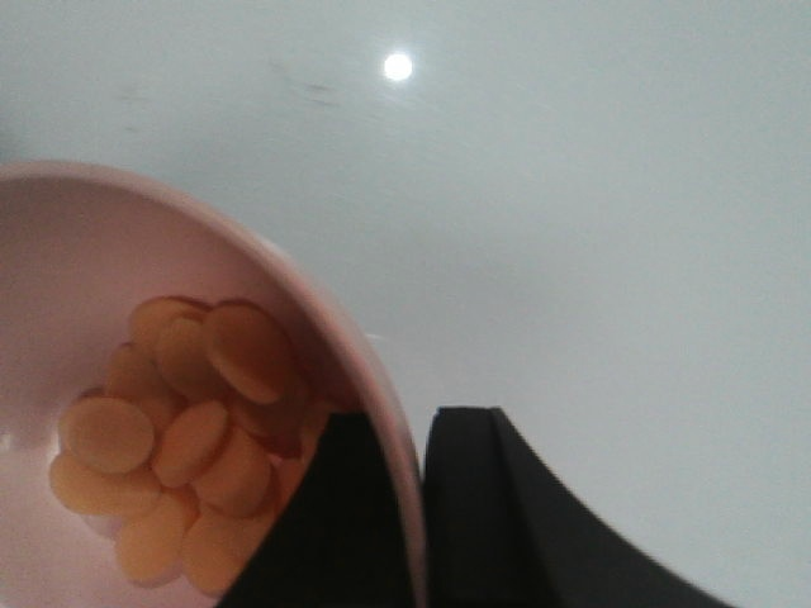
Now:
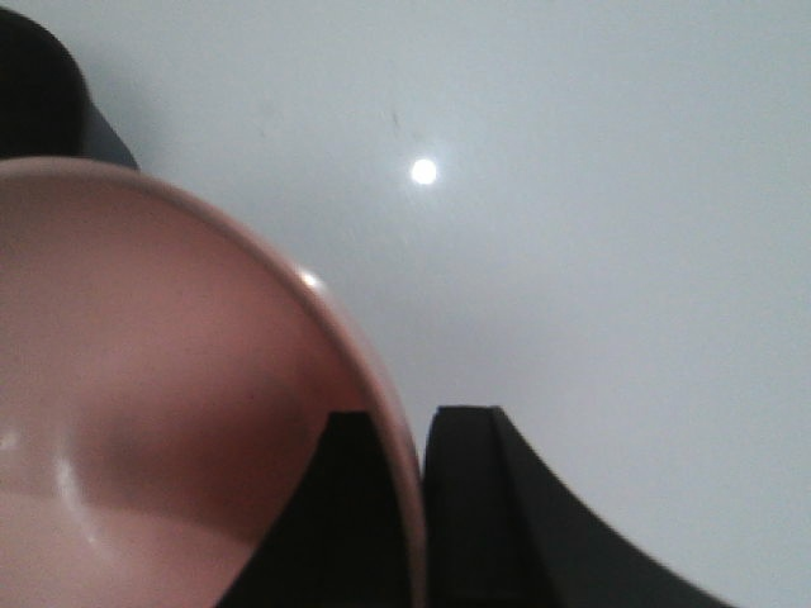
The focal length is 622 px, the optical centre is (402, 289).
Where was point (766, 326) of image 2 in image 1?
[801, 267]
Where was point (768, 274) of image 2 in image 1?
[796, 201]
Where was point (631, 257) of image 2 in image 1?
[625, 215]
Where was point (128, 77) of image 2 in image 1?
out of view
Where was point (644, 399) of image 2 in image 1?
[667, 387]
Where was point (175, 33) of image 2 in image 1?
[33, 49]
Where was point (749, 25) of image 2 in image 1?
out of view
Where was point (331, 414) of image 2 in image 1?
on the gripper
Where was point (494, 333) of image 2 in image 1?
[478, 343]
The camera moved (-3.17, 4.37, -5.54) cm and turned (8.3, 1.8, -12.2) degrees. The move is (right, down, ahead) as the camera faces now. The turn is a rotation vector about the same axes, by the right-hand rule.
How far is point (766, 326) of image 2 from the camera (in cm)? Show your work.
Match in image 1: (801, 267)
Lens distortion: small
Without the rotation = (801, 267) rotated by (-8.3, -1.8, 12.2) degrees = (766, 439)
Disparity in y = 439 − 326 = 113 px
Pixels from centre = 439 − 289 = 150 px
Depth = (focal length × move down − pixels from centre × move ahead) ÷ disparity = (622 × 4.37 − 150 × (-5.54)) ÷ 113 = (2718.14 − (-831)) ÷ 113 = 3549.14 ÷ 113 = 31.4 cm
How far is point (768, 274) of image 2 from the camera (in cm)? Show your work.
Match in image 1: (796, 201)
Lens distortion: small
Without the rotation = (796, 201) rotated by (-8.3, -1.8, 12.2) degrees = (769, 373)
Disparity in y = 373 − 274 = 99 px
Pixels from centre = 373 − 289 = 84 px
Depth = (focal length × move down − pixels from centre × move ahead) ÷ disparity = (622 × 4.37 − 84 × (-5.54)) ÷ 99 = (2718.14 − (-465.36)) ÷ 99 = 3183.5 ÷ 99 = 32.2 cm
